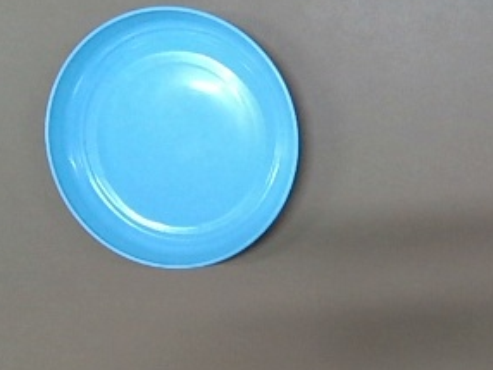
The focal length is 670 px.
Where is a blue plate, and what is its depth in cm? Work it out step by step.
Location: (169, 119)
Edges: (172, 7), (172, 267)
Apparent span = 267 - 7 = 260 px
Actual span ~ 20.0 cm
Depth = focal length * actual span / apparent span = 670 * 20.0 / 260 = 51.5 cm
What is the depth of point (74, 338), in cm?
57.1
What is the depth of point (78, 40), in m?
0.525
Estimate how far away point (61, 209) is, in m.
0.552
